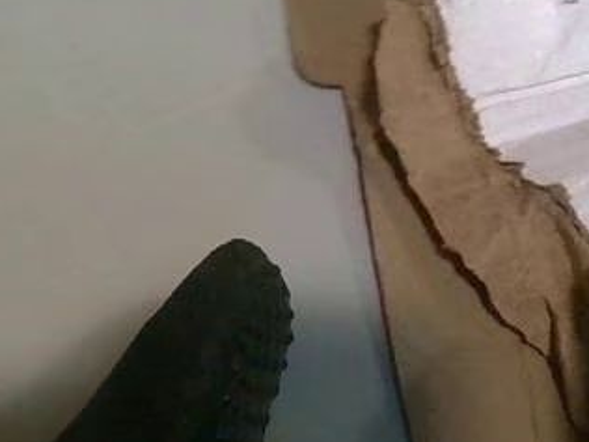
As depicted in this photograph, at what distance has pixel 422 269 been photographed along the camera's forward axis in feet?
0.37

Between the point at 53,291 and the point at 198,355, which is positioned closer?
the point at 198,355

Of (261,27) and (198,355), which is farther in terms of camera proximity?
(261,27)

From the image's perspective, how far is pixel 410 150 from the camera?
122 millimetres

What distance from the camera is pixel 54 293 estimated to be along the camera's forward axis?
0.10 m

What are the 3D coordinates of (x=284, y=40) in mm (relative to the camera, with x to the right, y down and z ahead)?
(-1, -33, 140)

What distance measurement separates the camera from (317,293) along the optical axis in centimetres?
10.9

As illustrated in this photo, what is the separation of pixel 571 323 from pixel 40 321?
72 mm

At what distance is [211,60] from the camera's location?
0.441ft

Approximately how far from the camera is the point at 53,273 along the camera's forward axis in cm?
10.7

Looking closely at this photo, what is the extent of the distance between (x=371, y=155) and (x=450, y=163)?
13mm

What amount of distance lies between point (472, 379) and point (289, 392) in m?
0.03

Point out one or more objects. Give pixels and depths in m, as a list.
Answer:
- torn brown cardboard strip (474, 344): 0.106 m

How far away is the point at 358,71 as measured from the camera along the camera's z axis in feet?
0.45

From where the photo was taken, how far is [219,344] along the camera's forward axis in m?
0.08

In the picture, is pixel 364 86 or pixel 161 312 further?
pixel 364 86

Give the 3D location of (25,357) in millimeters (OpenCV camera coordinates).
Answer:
(-33, 17, 100)
